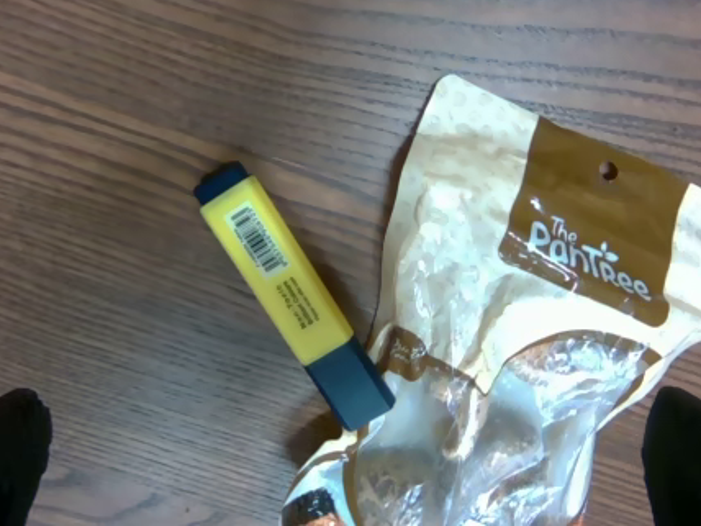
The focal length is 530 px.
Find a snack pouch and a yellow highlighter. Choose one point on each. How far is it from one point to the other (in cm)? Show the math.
Snack pouch: pixel (546, 330), depth: about 20.1 cm
Yellow highlighter: pixel (282, 290), depth: about 20.6 cm
Difference in the image plane: about 10.1 cm
Depth difference = 20.6 - 20.1 = 0.5 cm
Distance = sqrt(difference in the image plane^2 + depth difference^2) = sqrt(10.1^2 + 0.5^2) = 10.1 cm
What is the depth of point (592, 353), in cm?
20.2
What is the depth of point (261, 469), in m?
0.243
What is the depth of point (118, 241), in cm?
22.0
